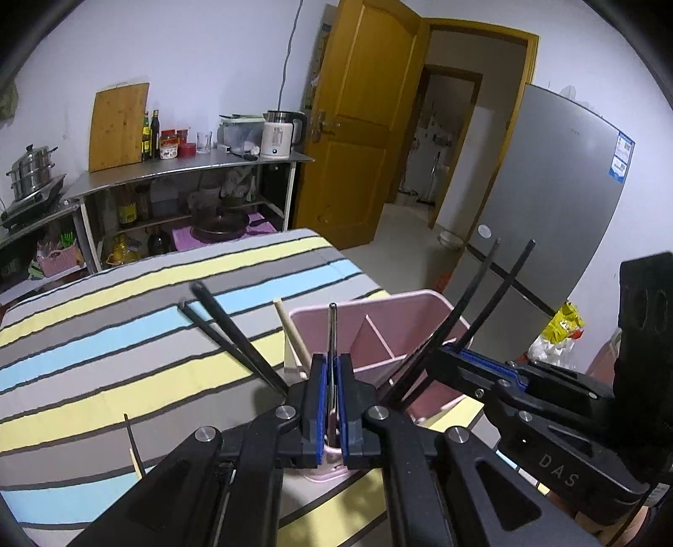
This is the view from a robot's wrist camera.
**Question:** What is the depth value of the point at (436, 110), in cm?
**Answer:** Approximately 275.0cm

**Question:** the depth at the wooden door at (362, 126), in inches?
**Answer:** Approximately 52.8in

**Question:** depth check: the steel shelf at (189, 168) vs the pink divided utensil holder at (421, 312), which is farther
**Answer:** The steel shelf

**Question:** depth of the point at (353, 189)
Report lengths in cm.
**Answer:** Approximately 164.6cm

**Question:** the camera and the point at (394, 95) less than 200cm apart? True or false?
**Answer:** True

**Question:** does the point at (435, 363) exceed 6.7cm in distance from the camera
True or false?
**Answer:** True

